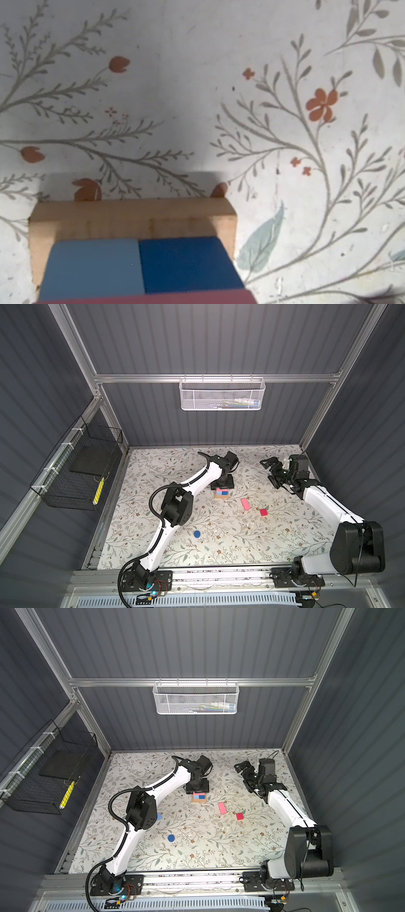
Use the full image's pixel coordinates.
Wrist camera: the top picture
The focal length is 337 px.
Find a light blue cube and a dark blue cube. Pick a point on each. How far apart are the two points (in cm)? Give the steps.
Light blue cube: pixel (91, 268), depth: about 10.4 cm
Dark blue cube: pixel (187, 263), depth: about 10.9 cm
Gap in the image plane: about 3.0 cm
Depth gap = 10.9 - 10.4 = 0.5 cm
Total distance = sqrt(gap in the image plane^2 + depth gap^2) = sqrt(3.0^2 + 0.5^2) = 3.0 cm
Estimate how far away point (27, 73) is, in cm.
11.7
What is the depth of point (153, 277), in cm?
10.3
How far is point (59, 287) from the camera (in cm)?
9.6
